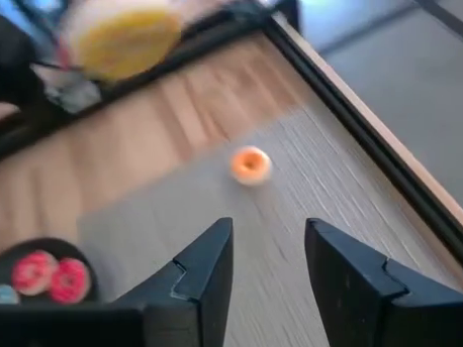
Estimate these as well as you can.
From the tips of the fingers, how far is it to the orange donut at <251, 165> in inches? Answer in a sentence.
Answer:
The gap between the jaw tips and the orange donut at <251, 165> is about 11.8 inches.
